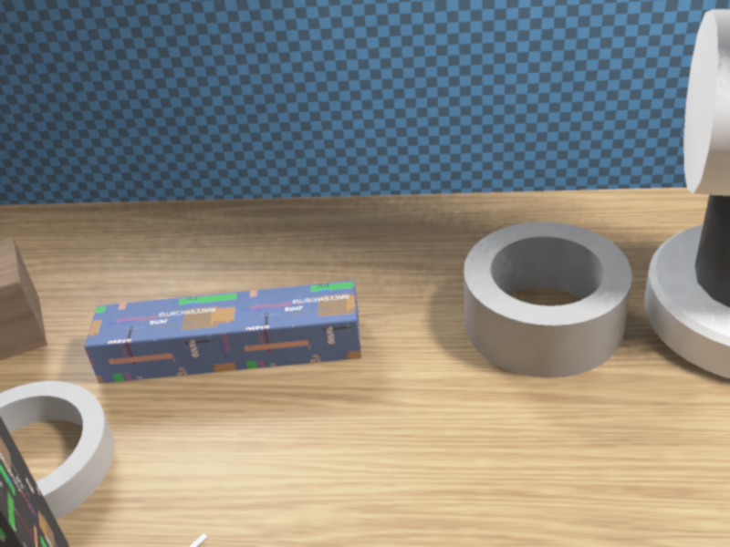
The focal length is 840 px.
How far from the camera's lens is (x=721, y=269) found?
0.541 metres

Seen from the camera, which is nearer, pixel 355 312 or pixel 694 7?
pixel 355 312

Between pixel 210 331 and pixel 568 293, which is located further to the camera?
pixel 568 293

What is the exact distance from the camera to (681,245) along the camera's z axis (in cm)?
60.4

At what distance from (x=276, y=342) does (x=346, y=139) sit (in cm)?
41.4

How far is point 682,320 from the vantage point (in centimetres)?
54.9

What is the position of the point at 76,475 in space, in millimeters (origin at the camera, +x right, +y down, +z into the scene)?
(-173, 121, 504)

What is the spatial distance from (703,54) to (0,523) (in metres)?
0.451

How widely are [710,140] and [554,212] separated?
0.826 feet

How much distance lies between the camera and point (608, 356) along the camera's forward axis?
22.39 inches

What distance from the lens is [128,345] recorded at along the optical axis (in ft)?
1.881

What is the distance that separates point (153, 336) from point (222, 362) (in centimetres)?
5.0

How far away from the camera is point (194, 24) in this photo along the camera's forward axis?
86.9 cm

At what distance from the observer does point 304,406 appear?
0.562m

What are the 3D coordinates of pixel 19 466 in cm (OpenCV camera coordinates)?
(-16.9, 9.5, 41.3)

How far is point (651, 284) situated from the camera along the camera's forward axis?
580 mm

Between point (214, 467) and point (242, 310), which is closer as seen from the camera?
point (214, 467)
